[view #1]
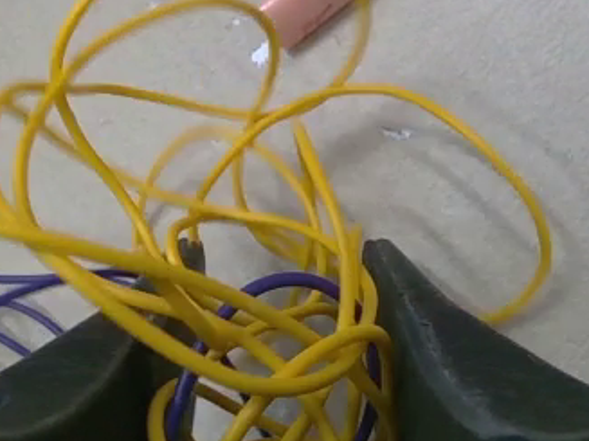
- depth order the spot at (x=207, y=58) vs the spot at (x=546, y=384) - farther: spot at (x=207, y=58)
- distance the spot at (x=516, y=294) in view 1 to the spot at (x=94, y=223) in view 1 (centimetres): 10
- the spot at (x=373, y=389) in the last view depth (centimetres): 12
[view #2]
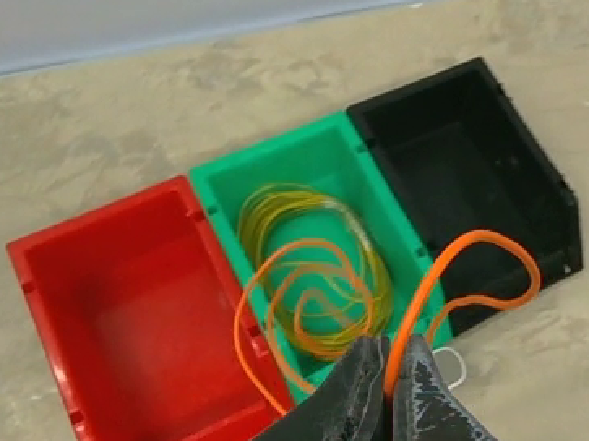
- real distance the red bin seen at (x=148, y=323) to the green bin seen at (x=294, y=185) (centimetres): 15
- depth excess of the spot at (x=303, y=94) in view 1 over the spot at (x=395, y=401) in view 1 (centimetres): 6
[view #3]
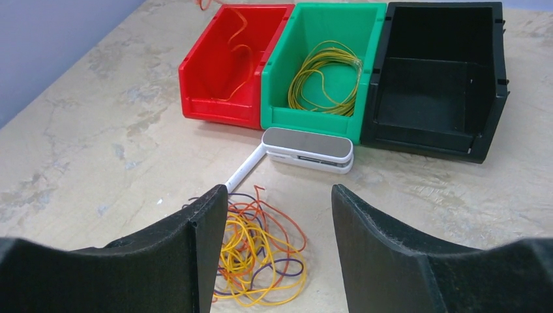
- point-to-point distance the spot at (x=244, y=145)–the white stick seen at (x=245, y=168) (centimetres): 4
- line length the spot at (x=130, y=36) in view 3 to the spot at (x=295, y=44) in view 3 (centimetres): 42
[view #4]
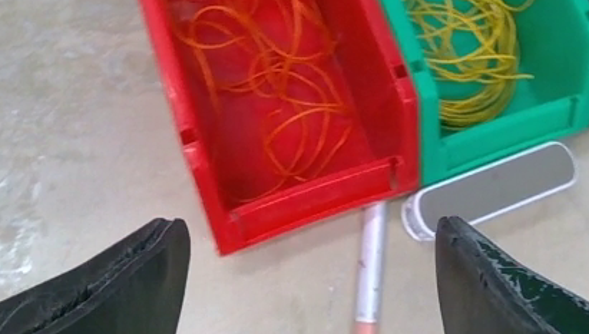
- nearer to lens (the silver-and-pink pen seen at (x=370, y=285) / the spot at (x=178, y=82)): spot at (x=178, y=82)
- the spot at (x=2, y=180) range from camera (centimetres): 36
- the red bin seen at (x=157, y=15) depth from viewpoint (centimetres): 31
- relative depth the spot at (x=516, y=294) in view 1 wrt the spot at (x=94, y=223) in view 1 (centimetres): -4
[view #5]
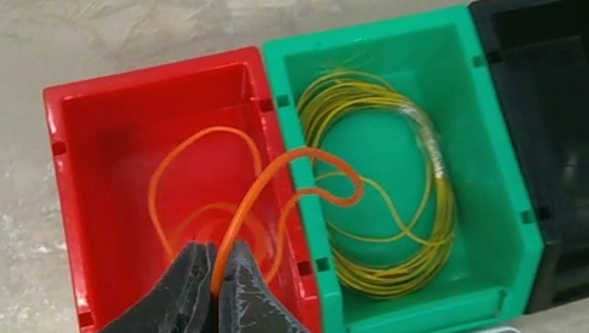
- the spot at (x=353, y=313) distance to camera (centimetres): 37
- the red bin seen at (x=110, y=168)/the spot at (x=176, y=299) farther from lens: red bin seen at (x=110, y=168)
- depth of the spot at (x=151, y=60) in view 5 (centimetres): 41
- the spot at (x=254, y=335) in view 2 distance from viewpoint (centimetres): 46
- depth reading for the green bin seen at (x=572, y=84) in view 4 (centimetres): 36
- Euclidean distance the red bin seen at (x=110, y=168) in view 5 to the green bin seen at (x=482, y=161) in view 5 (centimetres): 23
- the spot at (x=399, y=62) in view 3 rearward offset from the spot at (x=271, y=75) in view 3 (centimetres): 7
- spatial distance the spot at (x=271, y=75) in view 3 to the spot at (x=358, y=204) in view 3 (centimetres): 25
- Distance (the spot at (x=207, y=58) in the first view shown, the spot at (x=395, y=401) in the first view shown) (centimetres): 10
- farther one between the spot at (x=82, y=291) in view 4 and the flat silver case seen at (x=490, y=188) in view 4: flat silver case seen at (x=490, y=188) in view 4
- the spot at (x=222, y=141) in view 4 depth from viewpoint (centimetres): 37
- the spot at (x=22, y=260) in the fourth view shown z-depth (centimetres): 36
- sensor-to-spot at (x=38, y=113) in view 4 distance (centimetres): 37
